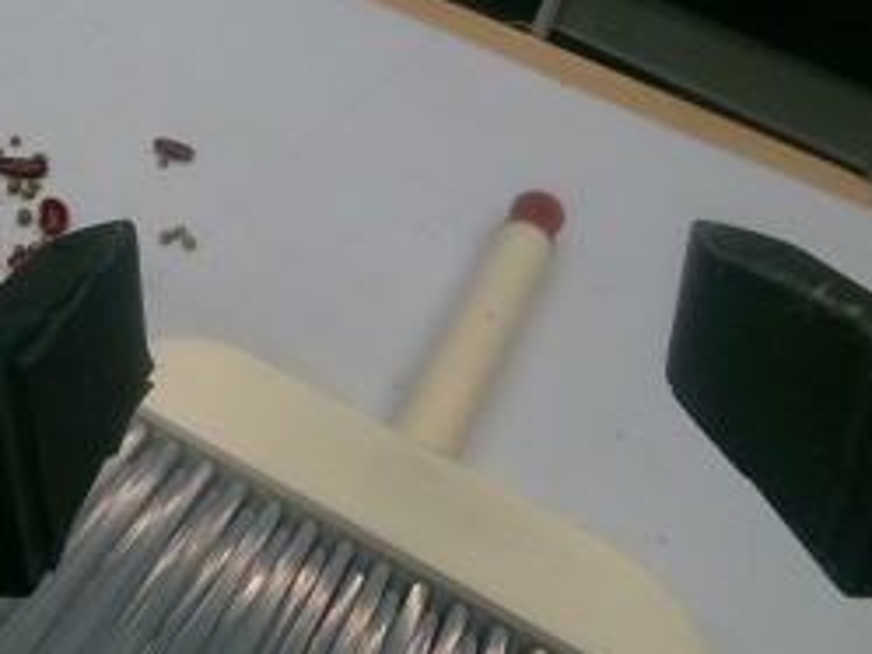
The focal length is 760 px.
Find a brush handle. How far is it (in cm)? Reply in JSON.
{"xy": [446, 396], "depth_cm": 24.0}
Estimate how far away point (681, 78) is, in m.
1.619
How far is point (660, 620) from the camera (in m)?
0.201
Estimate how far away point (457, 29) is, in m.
0.500
